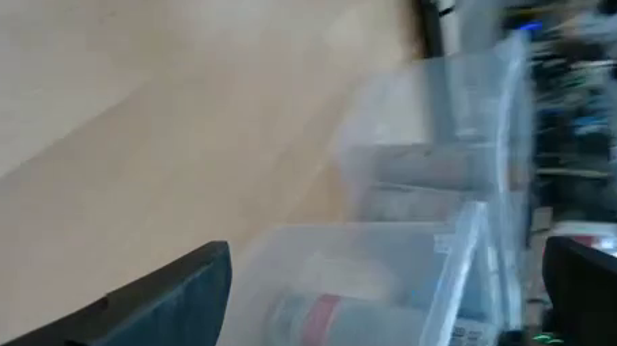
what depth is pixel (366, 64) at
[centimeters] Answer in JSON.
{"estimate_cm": 45.6}
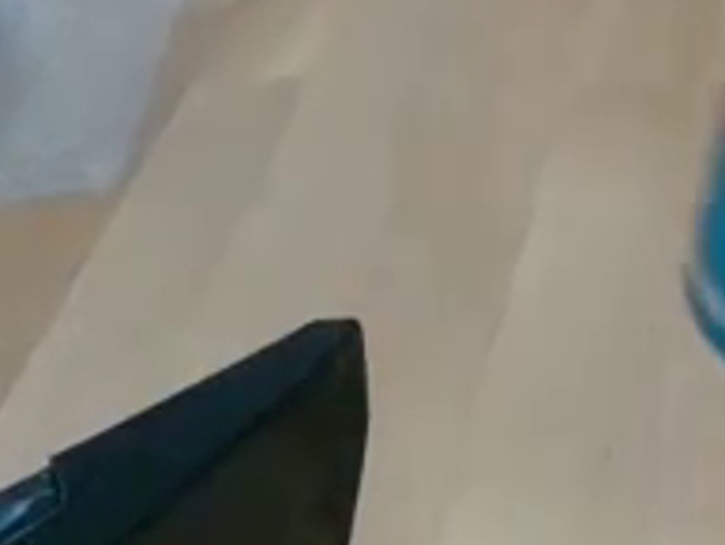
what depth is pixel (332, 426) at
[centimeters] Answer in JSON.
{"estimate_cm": 10.1}
